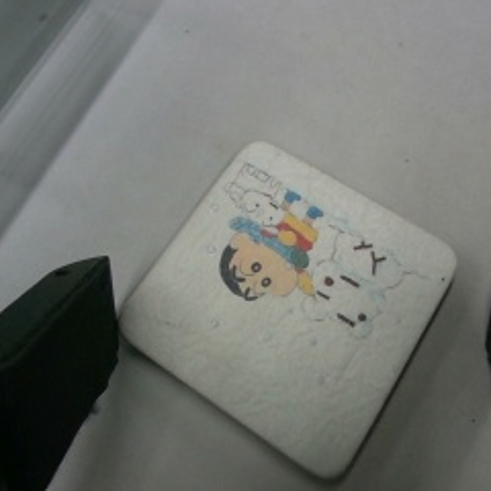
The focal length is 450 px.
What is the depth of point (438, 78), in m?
0.123
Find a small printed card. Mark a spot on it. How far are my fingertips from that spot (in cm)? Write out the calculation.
Where the fingertips would meet: at (303, 275), depth ~ 11.4 cm
Small printed card: at (285, 299), depth ~ 10.5 cm
Forward = object depth - fingertip depth = 10.5 - 11.4 = -0.9 cm
Right of the fingertips ~ -0.5 cm
Down from the fingertips ~ 0.5 cm
Total distance = sqrt(forward**2 + right**2 + down**2) = sqrt((-0.9)**2 + (-0.5)**2 + 0.5**2) = 1.1 cm
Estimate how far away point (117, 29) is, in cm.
13.1
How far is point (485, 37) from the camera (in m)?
0.127
